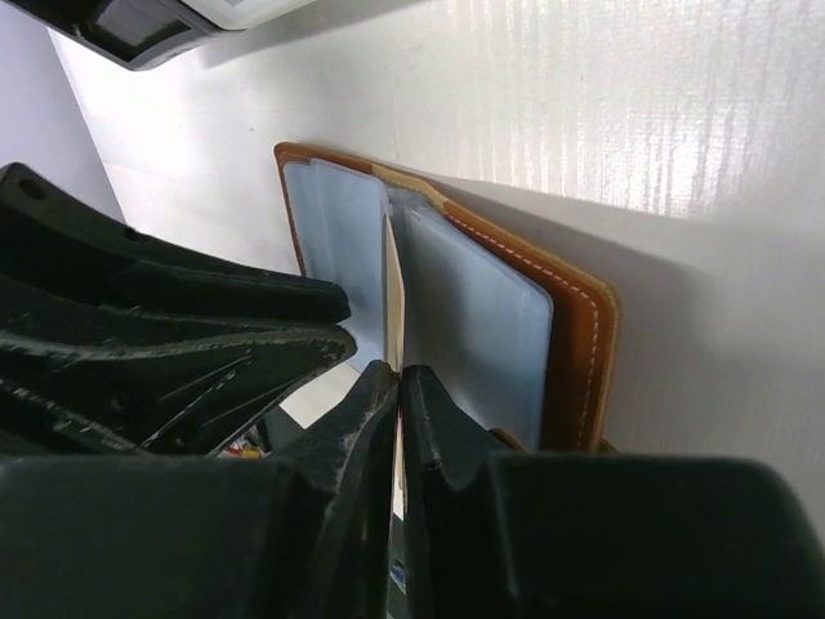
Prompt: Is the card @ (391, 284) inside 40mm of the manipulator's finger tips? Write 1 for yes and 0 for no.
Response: 1

